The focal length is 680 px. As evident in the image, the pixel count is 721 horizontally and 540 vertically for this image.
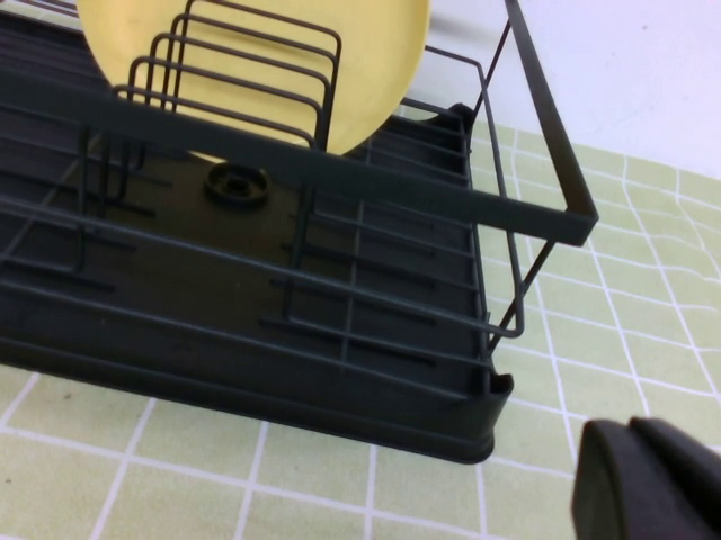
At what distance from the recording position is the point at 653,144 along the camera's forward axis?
0.66 metres

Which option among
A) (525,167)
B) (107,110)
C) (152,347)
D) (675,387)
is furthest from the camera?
(525,167)

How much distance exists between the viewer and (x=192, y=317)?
0.34 meters

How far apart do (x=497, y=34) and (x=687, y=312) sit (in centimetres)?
28.8

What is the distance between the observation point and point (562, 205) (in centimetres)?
58.2

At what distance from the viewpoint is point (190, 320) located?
0.34m

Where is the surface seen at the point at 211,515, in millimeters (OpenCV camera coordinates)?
(-58, 99, 283)

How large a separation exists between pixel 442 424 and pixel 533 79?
0.20m

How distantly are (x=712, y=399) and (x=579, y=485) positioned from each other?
0.36 metres

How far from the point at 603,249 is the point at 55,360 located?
15.88 inches

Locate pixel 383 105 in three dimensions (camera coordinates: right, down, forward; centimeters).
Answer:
(2.2, -11.6, 45.4)

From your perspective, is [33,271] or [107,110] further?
[33,271]

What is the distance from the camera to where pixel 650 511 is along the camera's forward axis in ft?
0.28

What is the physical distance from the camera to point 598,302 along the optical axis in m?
0.48

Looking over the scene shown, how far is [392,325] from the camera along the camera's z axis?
1.232 feet

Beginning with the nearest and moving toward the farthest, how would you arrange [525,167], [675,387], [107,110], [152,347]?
[107,110], [152,347], [675,387], [525,167]

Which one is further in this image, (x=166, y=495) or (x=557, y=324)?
(x=557, y=324)

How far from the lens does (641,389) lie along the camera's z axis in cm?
41.5

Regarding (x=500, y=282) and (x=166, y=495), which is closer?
(x=166, y=495)

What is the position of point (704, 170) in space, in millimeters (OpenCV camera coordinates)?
(350, -106, 677)

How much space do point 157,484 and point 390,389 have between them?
0.11 metres

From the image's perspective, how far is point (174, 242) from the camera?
274 millimetres

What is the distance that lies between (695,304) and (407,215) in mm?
228
